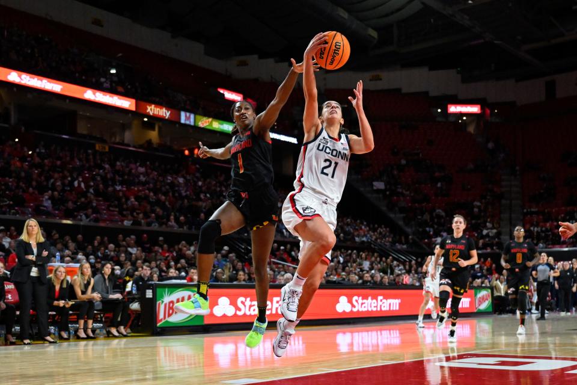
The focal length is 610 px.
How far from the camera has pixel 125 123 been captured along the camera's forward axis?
111ft

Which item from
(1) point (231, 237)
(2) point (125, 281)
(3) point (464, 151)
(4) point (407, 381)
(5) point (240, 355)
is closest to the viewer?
(4) point (407, 381)

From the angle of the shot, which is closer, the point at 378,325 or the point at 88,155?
the point at 378,325

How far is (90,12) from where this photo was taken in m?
32.1

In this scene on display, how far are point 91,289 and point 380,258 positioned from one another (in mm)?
19323

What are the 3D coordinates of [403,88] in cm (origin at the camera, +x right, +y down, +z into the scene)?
(779, -706, 4144)

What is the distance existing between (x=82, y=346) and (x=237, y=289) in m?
4.97

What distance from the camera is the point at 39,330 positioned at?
11484 mm

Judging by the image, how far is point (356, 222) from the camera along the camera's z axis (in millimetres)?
33625

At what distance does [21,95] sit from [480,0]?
840 inches

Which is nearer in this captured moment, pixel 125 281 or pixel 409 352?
pixel 409 352

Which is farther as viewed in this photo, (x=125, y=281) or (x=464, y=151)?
(x=464, y=151)

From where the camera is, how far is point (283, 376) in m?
6.07

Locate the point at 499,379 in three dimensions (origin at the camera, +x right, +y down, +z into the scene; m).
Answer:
(1.91, 1.69, 5.54)

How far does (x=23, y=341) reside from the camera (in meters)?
11.1

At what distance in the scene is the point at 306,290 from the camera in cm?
652

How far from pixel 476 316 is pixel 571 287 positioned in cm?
421

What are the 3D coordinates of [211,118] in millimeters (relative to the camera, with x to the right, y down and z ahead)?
(-4020, -3894, 32125)

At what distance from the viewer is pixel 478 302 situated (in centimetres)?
2297

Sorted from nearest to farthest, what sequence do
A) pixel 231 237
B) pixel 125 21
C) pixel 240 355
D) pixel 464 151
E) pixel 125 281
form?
pixel 240 355
pixel 125 281
pixel 231 237
pixel 125 21
pixel 464 151

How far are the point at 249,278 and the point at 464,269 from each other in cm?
876

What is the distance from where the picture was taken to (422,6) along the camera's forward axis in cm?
3200

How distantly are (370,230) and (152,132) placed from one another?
13.4 metres
